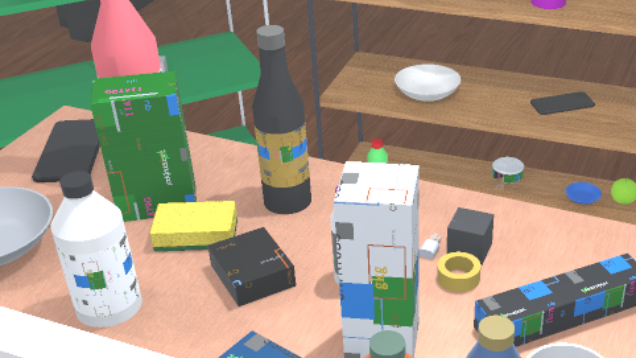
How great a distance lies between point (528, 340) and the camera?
3.003 ft

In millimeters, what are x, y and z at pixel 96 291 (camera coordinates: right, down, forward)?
(-226, 116, 960)

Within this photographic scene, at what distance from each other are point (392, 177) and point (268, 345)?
219 mm

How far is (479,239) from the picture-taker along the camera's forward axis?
3.318ft

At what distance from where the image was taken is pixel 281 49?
1040 millimetres

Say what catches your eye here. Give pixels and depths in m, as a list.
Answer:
- block (470,233): 1.012 m
- box (378,254): 0.832 m
- bottle (95,254): 0.936 m

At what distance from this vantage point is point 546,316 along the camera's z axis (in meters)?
0.906

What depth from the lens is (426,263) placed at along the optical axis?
1039mm

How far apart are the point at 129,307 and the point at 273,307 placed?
0.498 feet

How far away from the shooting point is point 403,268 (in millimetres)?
836

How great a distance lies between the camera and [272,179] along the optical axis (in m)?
1.113

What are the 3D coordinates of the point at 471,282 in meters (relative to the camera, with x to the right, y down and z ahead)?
(0.169, 0.113, 0.989)

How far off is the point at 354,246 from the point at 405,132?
73.24 inches

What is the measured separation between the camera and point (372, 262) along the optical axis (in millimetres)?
838
